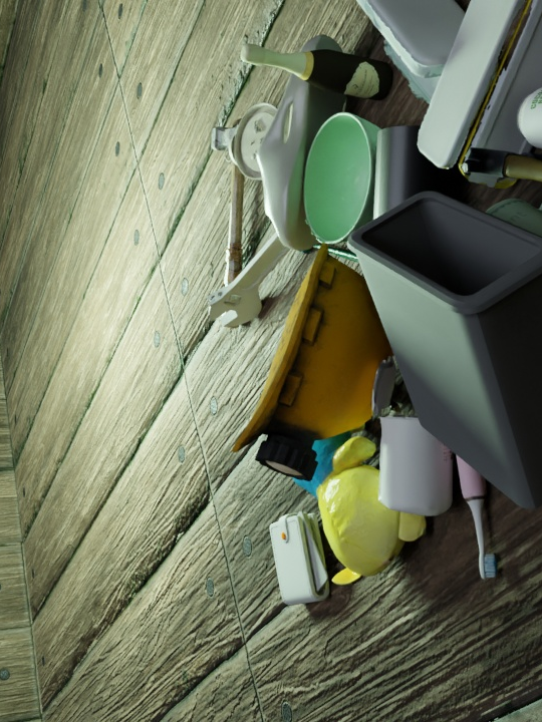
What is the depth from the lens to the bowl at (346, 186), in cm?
107.3
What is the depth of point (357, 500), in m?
1.040
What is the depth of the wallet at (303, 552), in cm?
121.5
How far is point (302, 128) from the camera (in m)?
1.121
